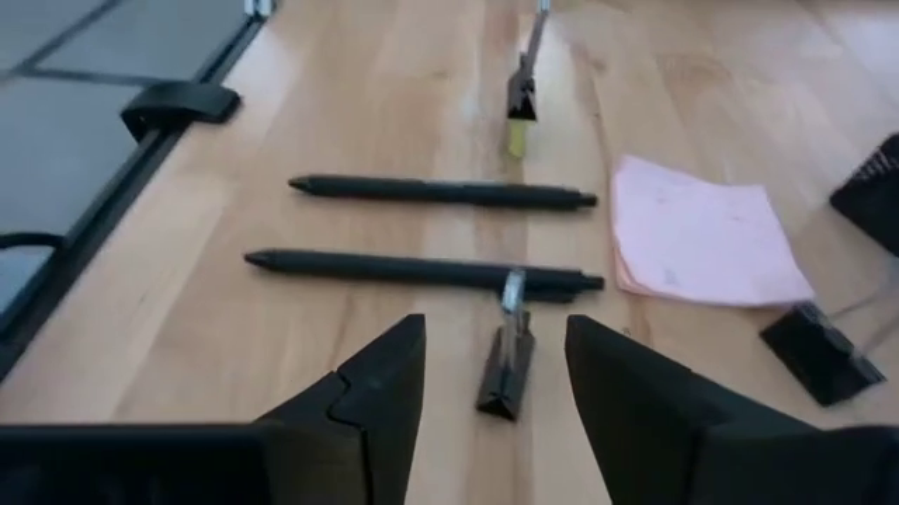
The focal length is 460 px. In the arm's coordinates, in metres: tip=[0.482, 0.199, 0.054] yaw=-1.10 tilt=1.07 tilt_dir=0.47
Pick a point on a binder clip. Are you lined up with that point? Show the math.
Binder clip: pixel (503, 380)
Going straight down, the gripper lands at: (483, 421)
Offset right in the picture ≈ 0.008 m
Offset up in the picture ≈ 0.011 m
Picture right, in the arm's axes = (cos(yaw), sin(yaw)) = (cos(-1.10), sin(-1.10)) = (0.454, -0.891)
Picture up, in the arm's axes = (-sin(yaw), cos(yaw)) = (0.891, 0.454)
Move = offset right × picture right + offset up × picture up = 0.008 × (0.454, -0.891) + 0.011 × (0.891, 0.454) = (0.013, -0.002) m
Target = tip + move = (0.482, 0.199) + (0.013, -0.002) = (0.495, 0.197) m
Length of the move = √(0.013² + (-0.002)²) = 0.013 m
Lined up (within 0.02 m)? 0.013 < 0.02, so yes
